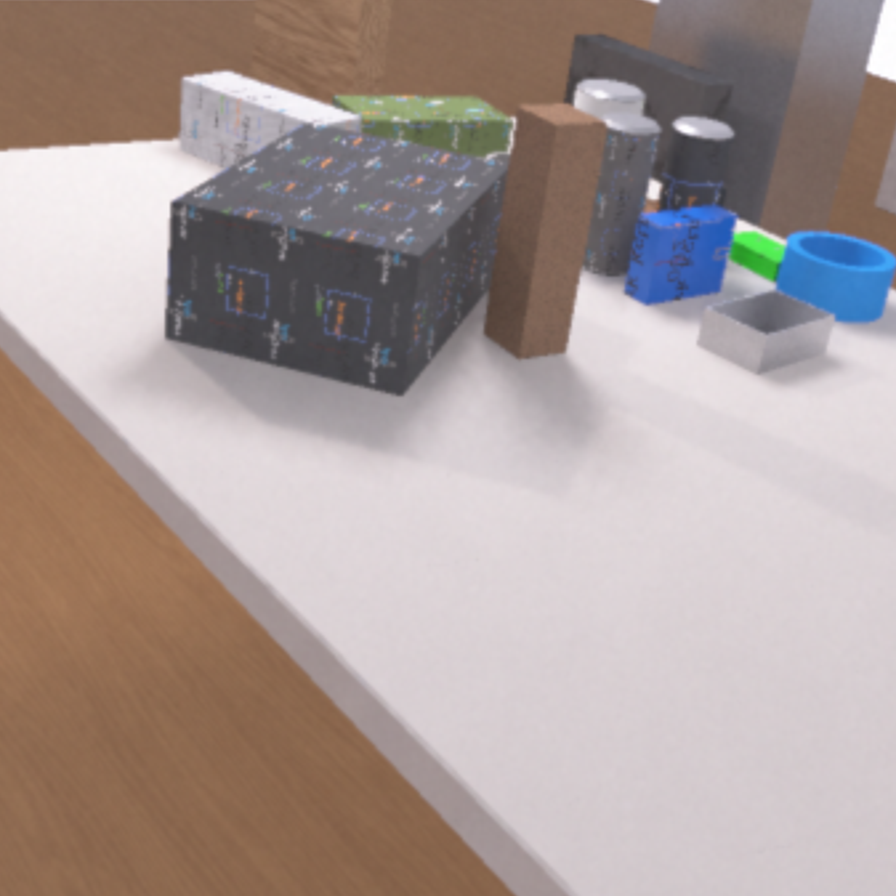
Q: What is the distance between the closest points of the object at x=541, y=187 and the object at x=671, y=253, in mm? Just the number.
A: 130
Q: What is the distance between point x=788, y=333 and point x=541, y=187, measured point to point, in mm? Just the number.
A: 240
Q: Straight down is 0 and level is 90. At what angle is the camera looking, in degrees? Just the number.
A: 63
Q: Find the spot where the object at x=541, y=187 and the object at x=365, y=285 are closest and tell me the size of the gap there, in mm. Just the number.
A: 20
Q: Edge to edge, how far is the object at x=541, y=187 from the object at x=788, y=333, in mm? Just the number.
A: 118
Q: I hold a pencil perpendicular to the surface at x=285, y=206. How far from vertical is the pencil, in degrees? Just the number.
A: 0
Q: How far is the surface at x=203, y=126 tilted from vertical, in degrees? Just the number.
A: 0
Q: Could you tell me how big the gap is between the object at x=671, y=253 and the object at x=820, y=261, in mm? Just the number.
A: 52
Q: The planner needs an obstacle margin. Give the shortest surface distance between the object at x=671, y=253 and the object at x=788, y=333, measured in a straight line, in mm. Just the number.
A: 69
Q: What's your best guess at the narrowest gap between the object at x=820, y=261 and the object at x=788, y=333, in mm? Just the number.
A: 59
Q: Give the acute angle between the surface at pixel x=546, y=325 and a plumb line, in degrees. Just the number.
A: 0
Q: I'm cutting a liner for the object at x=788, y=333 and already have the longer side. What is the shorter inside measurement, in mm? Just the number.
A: 58
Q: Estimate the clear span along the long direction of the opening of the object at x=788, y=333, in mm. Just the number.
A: 89
